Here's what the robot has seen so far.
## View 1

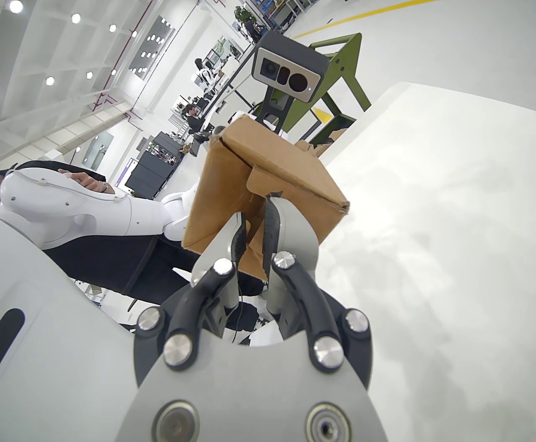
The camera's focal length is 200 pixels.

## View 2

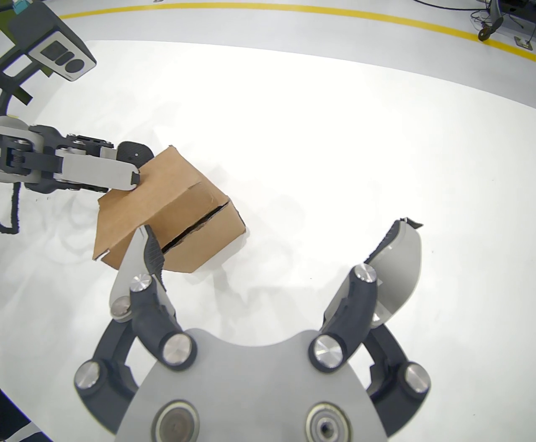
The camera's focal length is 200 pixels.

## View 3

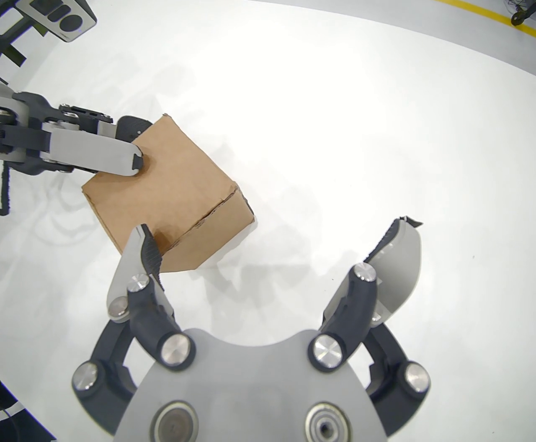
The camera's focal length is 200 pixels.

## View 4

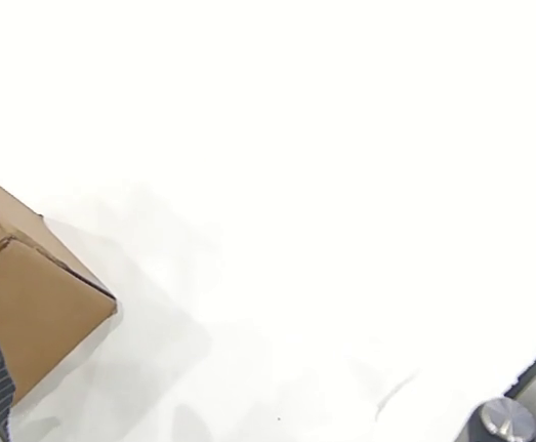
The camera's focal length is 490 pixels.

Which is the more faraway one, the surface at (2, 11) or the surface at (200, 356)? the surface at (2, 11)
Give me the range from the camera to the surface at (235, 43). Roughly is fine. 292mm
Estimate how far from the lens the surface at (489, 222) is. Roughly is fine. 214mm
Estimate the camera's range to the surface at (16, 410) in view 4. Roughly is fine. 230mm
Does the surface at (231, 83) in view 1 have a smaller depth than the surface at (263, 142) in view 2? no
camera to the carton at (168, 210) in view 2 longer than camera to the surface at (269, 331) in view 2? no
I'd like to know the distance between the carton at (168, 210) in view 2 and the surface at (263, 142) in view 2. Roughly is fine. 166mm
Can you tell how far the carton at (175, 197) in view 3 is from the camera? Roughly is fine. 124mm
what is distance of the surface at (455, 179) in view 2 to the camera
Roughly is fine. 215mm
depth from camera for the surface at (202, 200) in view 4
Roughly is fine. 254mm
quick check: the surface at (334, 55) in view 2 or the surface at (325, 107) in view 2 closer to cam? the surface at (325, 107) in view 2
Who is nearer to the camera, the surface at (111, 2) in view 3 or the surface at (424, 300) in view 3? the surface at (424, 300) in view 3
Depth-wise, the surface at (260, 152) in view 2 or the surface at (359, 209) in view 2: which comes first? the surface at (359, 209) in view 2
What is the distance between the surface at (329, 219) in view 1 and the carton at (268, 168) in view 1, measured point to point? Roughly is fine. 52mm
